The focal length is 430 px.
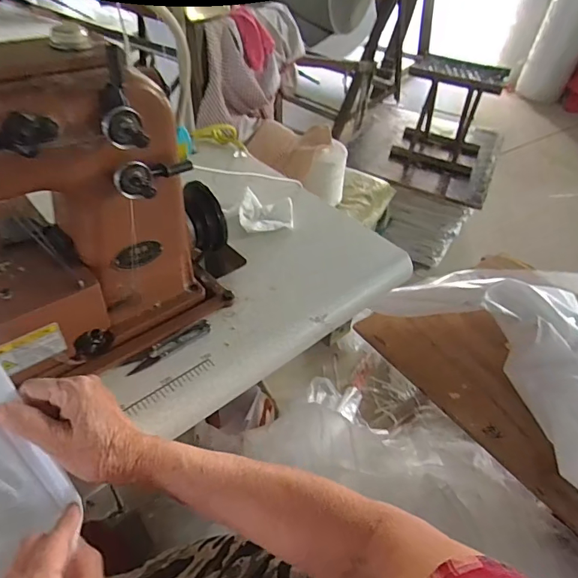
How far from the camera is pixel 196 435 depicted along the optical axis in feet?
3.222

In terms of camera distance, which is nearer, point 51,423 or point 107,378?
point 51,423

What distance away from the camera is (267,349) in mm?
499

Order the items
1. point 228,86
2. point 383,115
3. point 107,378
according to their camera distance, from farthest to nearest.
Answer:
point 383,115, point 228,86, point 107,378

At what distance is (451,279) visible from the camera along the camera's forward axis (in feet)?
3.269

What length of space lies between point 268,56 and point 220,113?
205mm

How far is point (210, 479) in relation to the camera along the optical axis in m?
0.353

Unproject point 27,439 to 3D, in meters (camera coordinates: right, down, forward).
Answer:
(-0.203, 0.116, 0.337)

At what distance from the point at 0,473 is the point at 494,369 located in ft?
2.368

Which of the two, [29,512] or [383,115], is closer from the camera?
[29,512]

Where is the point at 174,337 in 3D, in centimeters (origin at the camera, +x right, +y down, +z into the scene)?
(-13.0, 5.5, 49.5)

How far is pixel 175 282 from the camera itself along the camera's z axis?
51.0 centimetres

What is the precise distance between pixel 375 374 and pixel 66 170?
1133 mm

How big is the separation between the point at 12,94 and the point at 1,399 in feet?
0.761

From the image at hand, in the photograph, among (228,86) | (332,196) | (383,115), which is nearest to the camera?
(228,86)

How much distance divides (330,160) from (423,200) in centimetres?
56.2

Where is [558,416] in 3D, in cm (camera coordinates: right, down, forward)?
(40.7, 19.3, 65.7)

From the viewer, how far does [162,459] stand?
1.164ft

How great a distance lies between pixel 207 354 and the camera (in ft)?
1.572

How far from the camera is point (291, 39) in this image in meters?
1.269

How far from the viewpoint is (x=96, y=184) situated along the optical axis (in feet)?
1.284

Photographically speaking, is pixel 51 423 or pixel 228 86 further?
pixel 228 86

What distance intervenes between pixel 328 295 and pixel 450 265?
144.6 centimetres
